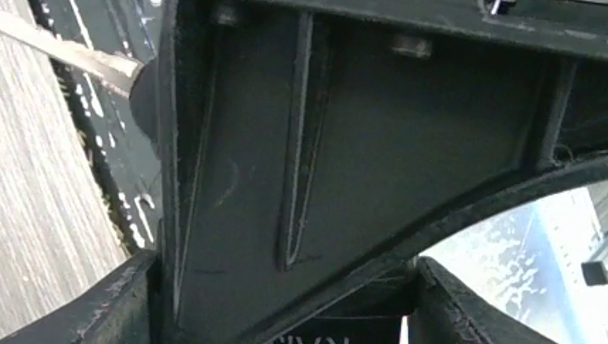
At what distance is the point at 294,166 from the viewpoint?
0.339 feet

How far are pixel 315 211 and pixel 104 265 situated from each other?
0.280 metres

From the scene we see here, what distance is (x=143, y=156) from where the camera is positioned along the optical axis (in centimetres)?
39.1

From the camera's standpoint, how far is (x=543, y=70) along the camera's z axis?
91 mm

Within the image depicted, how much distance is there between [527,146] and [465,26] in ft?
0.074

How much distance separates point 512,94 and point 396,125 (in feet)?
0.060

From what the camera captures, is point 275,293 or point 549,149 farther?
point 275,293

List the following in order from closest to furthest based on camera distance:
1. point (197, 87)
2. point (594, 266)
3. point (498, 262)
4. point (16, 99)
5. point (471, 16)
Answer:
point (471, 16) < point (197, 87) < point (16, 99) < point (498, 262) < point (594, 266)

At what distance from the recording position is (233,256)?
0.387ft

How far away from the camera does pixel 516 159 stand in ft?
0.313

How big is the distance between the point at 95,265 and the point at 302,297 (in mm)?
270

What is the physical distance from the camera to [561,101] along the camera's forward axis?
89 millimetres

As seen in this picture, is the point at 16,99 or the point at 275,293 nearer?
the point at 275,293

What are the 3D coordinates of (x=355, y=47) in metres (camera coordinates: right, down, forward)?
(0.008, -0.020, 0.098)

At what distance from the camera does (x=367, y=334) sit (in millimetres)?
130

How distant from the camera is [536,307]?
637 millimetres

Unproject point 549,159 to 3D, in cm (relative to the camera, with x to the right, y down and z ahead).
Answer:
(3.6, -0.2, 9.1)

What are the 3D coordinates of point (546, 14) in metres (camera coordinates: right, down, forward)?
(0.033, -0.022, 0.086)

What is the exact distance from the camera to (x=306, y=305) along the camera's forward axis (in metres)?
0.116

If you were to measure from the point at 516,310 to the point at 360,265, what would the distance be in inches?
21.87

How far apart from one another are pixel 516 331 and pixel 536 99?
0.117 ft

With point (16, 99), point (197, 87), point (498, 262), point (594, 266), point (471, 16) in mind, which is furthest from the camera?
point (594, 266)

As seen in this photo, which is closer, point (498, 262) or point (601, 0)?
point (601, 0)
